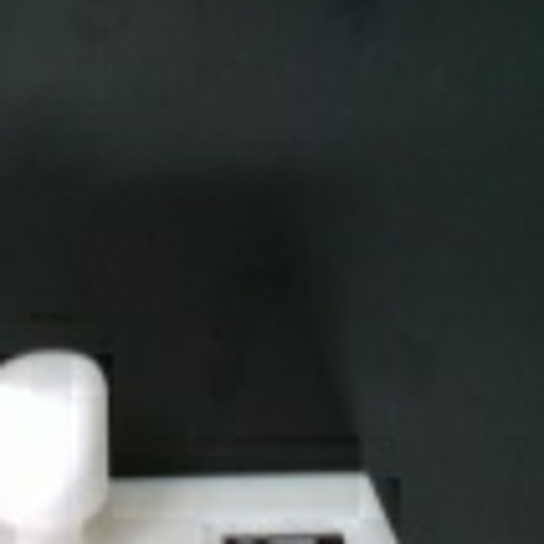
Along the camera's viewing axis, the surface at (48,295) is 5.6 inches out.
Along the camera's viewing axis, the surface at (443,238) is 6.0 inches out.
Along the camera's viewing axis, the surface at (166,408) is 5.8 inches out.
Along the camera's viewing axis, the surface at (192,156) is 5.7 inches out.
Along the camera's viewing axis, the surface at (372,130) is 5.8 inches out.
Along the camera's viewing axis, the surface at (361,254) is 5.9 inches out.
